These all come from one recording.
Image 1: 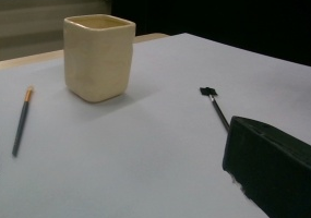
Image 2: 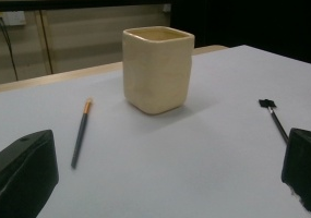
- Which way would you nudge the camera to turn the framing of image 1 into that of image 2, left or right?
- Left.
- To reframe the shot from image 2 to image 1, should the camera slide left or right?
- Right.
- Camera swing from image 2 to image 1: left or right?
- Right.
